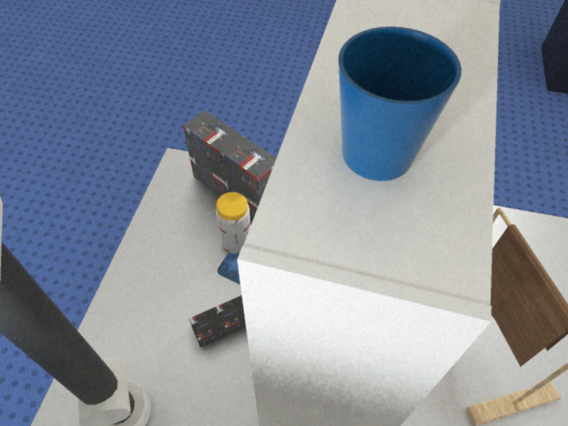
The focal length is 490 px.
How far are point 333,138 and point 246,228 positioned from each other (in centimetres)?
53.9

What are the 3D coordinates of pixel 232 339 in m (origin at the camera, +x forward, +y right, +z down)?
(0.896, -0.093, 0.229)

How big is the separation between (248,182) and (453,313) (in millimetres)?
653

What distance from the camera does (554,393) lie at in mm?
833

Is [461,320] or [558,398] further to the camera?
[558,398]

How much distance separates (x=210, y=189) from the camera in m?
1.094

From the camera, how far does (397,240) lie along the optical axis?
36.2 cm

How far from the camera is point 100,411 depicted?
678 mm

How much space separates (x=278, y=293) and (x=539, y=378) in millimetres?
700

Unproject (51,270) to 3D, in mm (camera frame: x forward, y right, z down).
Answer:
(1878, -885, 221)

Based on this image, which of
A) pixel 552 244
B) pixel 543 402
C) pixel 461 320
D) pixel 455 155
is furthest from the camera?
pixel 552 244

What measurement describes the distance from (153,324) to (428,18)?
690mm

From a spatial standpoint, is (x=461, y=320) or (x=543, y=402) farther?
(x=543, y=402)

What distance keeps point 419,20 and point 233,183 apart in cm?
55.0

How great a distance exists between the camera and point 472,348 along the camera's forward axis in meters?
0.891

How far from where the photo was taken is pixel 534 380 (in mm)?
858

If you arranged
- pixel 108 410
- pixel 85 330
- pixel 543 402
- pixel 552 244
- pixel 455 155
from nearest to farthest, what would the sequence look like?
pixel 455 155 < pixel 108 410 < pixel 543 402 < pixel 85 330 < pixel 552 244

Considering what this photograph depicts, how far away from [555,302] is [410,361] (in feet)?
1.184

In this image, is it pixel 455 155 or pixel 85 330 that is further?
pixel 85 330

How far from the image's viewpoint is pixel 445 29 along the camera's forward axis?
51.6 cm

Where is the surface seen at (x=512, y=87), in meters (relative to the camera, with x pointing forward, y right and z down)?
(2.526, 1.172, -0.642)

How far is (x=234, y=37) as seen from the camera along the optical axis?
108.23 inches

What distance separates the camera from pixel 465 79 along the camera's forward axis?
47.0cm
